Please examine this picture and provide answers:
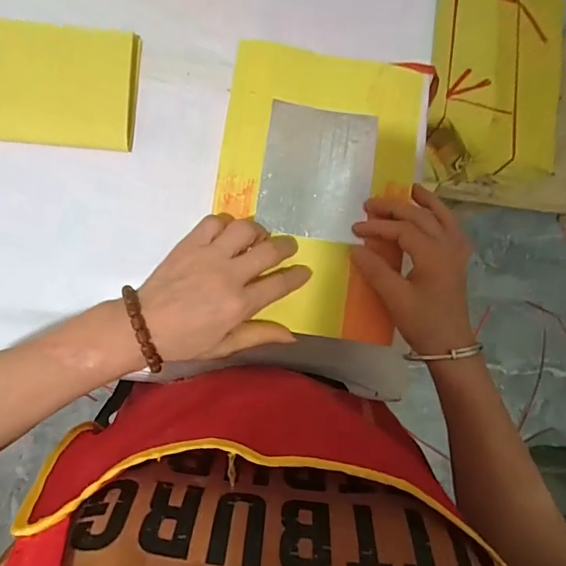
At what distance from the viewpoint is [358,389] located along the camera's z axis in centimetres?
45.0

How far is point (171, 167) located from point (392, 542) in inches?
17.93

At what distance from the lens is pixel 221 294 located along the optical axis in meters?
0.289

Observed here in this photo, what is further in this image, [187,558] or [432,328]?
[432,328]

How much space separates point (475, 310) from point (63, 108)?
1.307 m

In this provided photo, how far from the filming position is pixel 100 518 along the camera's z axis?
0.178m

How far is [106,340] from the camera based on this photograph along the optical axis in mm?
291

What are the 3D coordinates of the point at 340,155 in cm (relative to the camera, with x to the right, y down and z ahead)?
(4.7, -10.3, 36.3)

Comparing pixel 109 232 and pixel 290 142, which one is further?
pixel 109 232

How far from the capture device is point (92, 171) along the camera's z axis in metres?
0.505

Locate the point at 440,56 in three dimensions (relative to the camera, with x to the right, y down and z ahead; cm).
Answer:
(33.9, -48.8, 96.2)

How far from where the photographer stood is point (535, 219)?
4.546 feet

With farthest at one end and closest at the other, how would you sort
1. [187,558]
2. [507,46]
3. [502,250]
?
1. [502,250]
2. [507,46]
3. [187,558]

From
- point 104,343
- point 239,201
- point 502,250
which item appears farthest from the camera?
point 502,250

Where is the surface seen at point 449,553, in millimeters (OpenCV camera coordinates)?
(67, 109, 181)

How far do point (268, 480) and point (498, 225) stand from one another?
140.6cm

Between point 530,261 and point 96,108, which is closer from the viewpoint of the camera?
point 96,108

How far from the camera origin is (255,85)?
0.355 metres

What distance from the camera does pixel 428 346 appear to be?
1.050 ft

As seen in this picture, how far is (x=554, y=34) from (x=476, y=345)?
125.0cm

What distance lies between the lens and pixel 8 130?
42.9cm

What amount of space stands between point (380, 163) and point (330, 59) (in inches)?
3.76

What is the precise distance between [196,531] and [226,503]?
0.017 m
